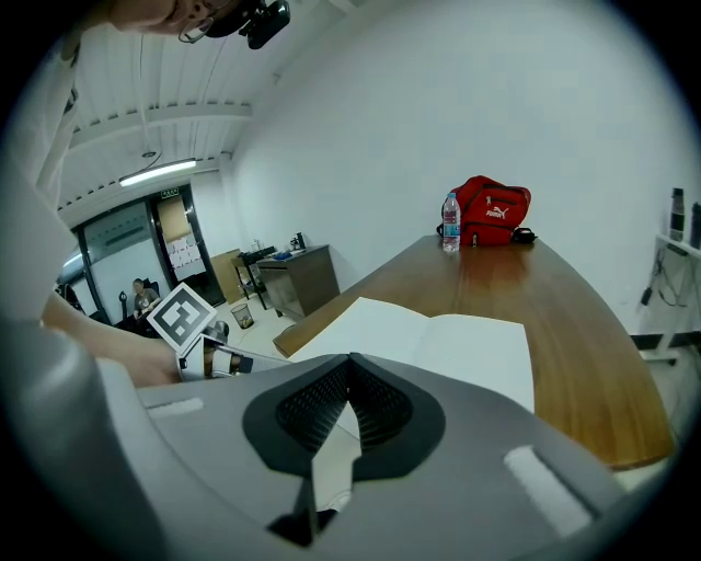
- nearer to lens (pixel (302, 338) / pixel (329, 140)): Pixel (302, 338)
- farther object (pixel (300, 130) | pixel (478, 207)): Pixel (300, 130)
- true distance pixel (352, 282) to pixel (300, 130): 1458 mm
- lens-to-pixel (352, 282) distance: 1486 mm
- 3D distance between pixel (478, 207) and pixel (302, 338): 768 mm
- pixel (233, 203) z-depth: 2521 mm
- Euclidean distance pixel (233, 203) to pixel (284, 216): 1720 mm
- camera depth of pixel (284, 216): 1756 mm
